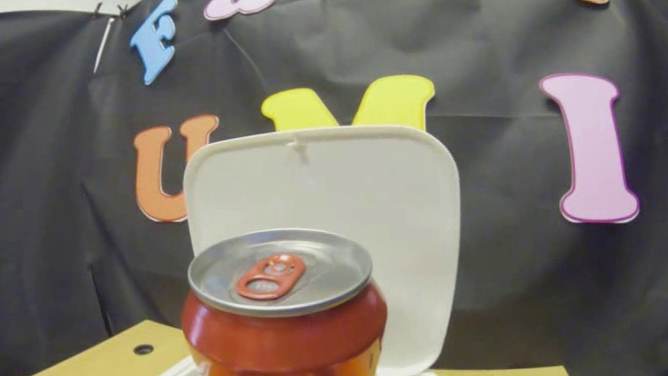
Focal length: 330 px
Which is further into the scene, the surface at (327, 7) or the surface at (479, 283)?
A: the surface at (327, 7)
B: the surface at (479, 283)
A
Ranking the surface at (283, 82) and the surface at (140, 55) by distance from the camera, which comes out farther?
A: the surface at (140, 55)
B: the surface at (283, 82)
A
what is distance between the surface at (506, 357) and the surface at (202, 331)
A: 0.642 m
B: 0.437 m
A
